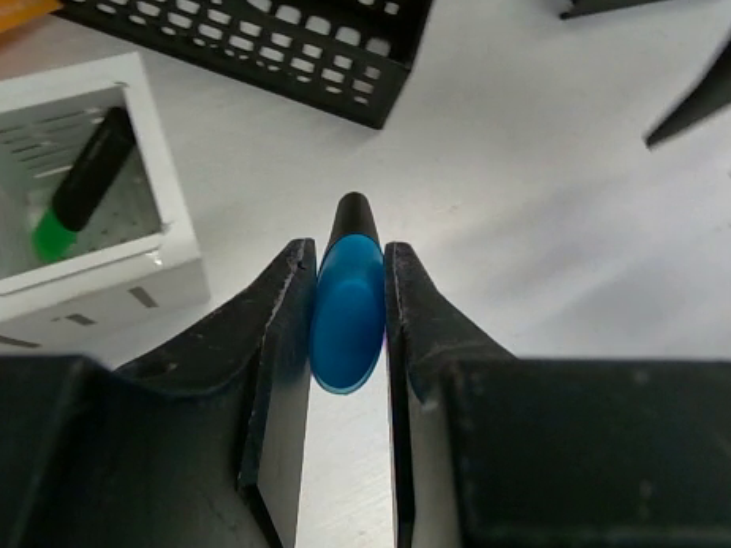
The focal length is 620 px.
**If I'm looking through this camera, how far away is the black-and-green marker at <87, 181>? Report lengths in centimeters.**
Roughly 31.1 centimeters

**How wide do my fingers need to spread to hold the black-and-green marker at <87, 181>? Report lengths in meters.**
Roughly 0.021 meters

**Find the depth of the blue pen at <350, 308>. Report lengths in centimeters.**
Roughly 11.8 centimeters

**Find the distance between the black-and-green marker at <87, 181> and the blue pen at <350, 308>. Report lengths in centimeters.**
Roughly 24.0 centimeters

